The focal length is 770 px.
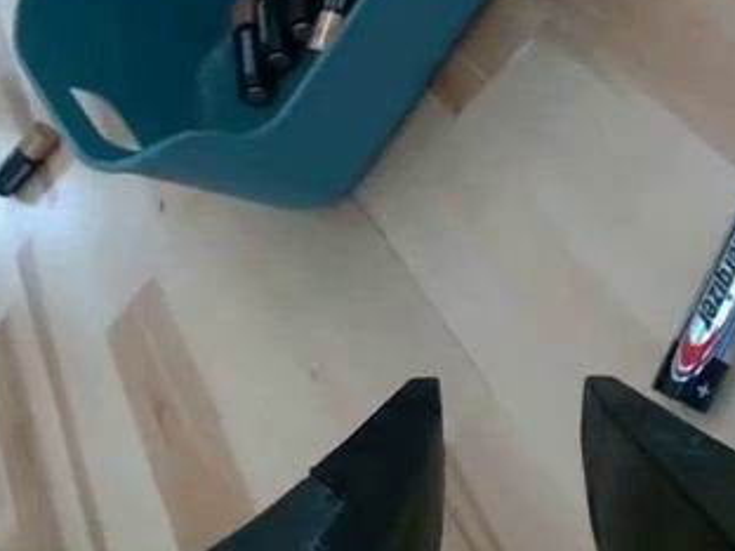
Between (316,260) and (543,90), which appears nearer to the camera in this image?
(543,90)

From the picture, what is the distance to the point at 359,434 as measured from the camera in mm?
86

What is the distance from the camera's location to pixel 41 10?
0.967ft

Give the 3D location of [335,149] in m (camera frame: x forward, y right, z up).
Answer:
(0.243, -0.009, 0.039)

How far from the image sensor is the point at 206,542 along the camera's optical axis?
0.271 m

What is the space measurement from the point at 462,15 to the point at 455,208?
62 mm

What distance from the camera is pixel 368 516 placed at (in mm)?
67

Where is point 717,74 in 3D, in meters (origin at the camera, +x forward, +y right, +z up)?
(0.195, 0.092, 0.053)

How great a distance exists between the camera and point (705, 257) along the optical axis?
18.4cm

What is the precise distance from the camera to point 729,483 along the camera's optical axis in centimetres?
6.9

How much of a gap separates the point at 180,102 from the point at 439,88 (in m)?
0.122

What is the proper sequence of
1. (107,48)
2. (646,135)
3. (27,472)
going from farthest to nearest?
(27,472), (107,48), (646,135)

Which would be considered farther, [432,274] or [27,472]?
[27,472]

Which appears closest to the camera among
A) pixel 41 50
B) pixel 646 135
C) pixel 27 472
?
pixel 646 135

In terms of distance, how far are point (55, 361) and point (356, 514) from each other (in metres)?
0.333

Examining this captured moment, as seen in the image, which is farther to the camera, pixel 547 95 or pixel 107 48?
pixel 107 48

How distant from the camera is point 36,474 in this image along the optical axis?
0.352 meters

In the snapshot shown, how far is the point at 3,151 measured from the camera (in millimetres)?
470

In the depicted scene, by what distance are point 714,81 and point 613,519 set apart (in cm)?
14.9

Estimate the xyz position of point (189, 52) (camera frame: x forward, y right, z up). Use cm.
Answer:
(33.1, -7.4, 9.3)

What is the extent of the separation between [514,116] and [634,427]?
0.165 m

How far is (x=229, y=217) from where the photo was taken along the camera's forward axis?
1.026 feet

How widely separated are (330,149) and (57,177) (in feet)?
0.757
